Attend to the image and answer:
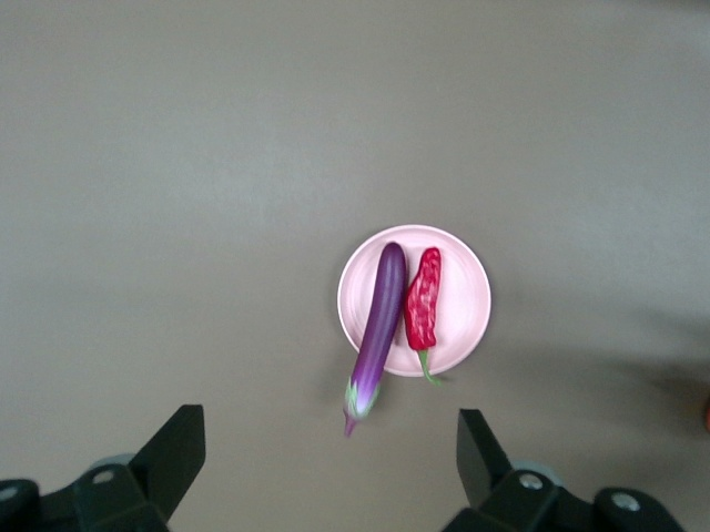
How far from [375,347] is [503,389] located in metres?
0.196

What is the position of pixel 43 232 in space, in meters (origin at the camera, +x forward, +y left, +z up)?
(0.630, 0.465, 0.057)

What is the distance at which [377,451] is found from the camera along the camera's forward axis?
0.607m

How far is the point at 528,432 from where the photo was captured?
1.914ft

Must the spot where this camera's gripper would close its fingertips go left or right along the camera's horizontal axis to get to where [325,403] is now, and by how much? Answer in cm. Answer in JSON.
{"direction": "left", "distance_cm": 3.6}

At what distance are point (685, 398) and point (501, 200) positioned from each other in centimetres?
35.5

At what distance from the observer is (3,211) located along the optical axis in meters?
0.633

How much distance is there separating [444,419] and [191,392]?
36.6 cm

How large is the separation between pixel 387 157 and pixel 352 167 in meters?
0.049

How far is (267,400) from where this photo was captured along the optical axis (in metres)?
0.617

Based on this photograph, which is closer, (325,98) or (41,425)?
(325,98)

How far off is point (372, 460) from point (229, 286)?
320mm

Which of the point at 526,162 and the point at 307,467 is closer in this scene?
the point at 526,162

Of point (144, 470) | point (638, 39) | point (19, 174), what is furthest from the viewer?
point (19, 174)

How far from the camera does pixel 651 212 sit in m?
0.545

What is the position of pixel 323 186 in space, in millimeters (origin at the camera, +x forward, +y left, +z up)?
(585, 48, 114)

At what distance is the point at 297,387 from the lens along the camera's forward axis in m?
0.612

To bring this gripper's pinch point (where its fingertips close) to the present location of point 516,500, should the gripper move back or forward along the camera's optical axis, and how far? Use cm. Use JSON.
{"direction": "back", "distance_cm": 6.7}

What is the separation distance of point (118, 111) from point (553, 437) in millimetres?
756

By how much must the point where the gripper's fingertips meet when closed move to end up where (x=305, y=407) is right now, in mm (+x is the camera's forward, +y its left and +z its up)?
(449, 65, -133)

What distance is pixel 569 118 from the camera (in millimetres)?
546

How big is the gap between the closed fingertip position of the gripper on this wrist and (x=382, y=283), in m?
0.378

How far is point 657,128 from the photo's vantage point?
0.536 metres

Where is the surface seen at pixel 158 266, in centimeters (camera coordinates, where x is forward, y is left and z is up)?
(61.7, 28.9, 0.6)

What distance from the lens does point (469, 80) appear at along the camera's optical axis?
21.84 inches

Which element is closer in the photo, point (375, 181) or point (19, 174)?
point (375, 181)

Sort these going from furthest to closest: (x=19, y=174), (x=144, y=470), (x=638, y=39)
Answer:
1. (x=19, y=174)
2. (x=638, y=39)
3. (x=144, y=470)
